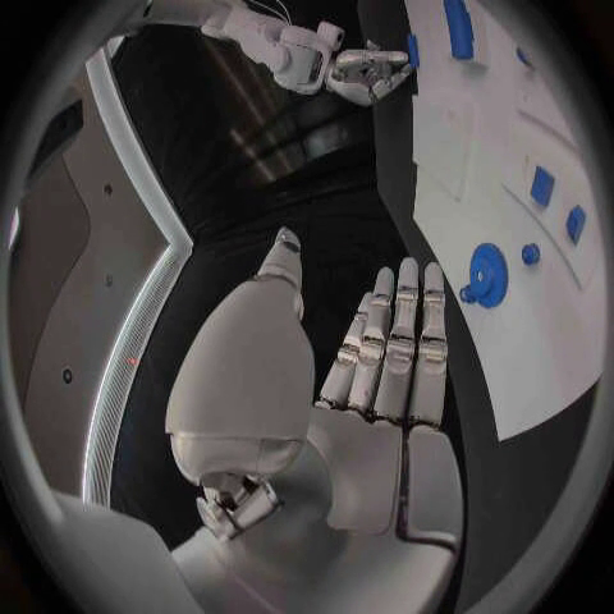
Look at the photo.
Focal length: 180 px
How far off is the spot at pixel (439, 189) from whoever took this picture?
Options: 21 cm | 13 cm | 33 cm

21 cm

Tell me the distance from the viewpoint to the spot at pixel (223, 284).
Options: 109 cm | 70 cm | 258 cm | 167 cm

109 cm

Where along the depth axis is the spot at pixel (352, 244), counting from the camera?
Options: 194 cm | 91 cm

91 cm

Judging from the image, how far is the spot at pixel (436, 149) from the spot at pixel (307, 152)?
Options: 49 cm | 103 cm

103 cm

